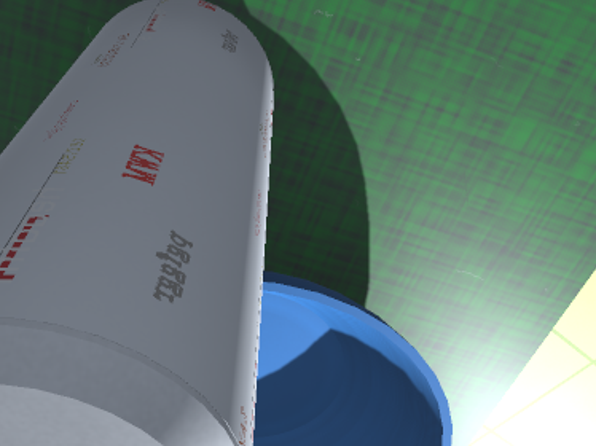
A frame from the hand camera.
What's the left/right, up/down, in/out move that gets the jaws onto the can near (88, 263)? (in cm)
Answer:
left by 1.3, up by 0.9 and back by 0.2
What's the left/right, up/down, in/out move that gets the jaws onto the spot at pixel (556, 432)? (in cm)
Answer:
right by 11.6, down by 16.6 and forward by 11.7
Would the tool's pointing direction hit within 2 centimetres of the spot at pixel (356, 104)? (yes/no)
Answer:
No.
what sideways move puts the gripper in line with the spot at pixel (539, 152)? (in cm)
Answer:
right by 8.6
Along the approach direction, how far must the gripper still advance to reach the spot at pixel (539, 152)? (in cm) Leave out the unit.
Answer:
11.7
